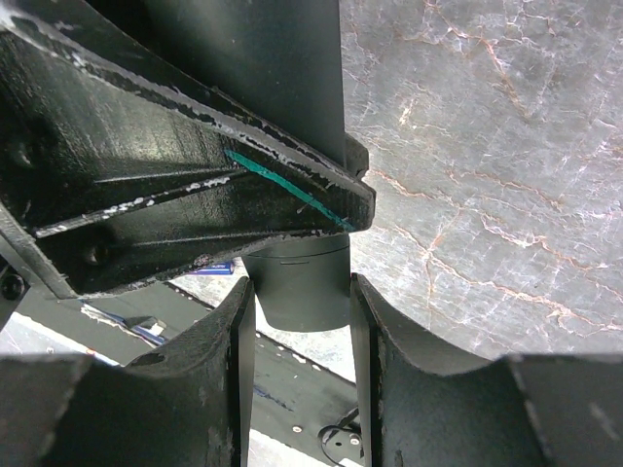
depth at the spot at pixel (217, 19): 7.5 cm
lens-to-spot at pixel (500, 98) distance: 20.7 cm
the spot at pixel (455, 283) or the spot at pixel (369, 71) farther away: the spot at pixel (455, 283)
